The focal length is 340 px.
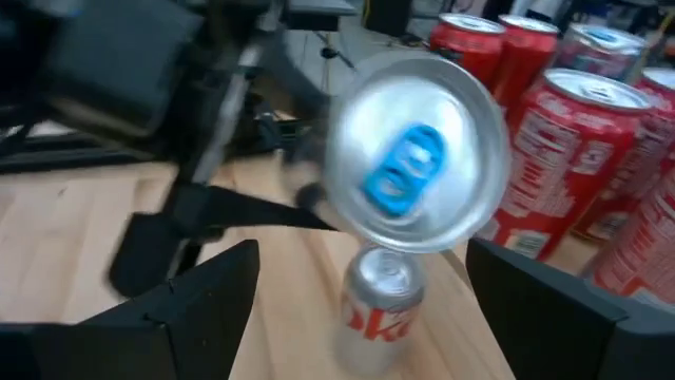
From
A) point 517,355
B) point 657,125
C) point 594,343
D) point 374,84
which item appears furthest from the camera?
point 657,125

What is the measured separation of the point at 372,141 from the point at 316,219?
0.05 meters

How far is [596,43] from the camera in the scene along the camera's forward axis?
10.11 inches

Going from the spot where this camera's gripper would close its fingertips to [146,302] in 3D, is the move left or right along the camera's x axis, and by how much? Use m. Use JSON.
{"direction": "left", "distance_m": 0.047}

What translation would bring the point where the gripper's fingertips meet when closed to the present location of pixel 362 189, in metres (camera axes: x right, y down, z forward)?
(0.002, -0.020, 0.054)

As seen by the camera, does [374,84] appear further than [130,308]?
Yes

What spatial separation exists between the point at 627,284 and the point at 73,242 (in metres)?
0.51

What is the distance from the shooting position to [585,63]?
0.26 meters

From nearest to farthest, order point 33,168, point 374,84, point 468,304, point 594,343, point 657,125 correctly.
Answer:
point 594,343
point 374,84
point 657,125
point 468,304
point 33,168

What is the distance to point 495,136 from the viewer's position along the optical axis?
0.17 meters

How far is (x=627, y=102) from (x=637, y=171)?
8.0cm

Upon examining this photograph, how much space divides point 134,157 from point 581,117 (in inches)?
21.82

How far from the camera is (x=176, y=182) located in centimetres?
16.4

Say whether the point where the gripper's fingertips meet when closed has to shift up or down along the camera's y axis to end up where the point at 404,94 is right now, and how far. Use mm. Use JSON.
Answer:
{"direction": "up", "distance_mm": 65}

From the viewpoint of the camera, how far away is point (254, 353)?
1.053 feet

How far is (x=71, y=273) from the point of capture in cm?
36.0

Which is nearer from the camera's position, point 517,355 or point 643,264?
point 517,355

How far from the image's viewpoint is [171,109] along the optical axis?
16.0 cm

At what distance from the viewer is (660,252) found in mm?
170

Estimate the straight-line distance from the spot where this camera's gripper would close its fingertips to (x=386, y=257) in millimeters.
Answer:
170

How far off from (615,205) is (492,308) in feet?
0.75

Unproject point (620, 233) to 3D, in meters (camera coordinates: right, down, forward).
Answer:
(0.167, 0.025, 0.198)

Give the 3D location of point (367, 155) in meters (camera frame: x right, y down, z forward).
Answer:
(0.015, -0.017, 0.164)

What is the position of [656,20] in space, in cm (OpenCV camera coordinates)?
(208.2, -110.7, 220.9)

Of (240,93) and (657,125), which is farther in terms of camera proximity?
(657,125)

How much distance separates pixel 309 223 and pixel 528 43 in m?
0.28

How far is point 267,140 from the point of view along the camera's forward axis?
574 millimetres
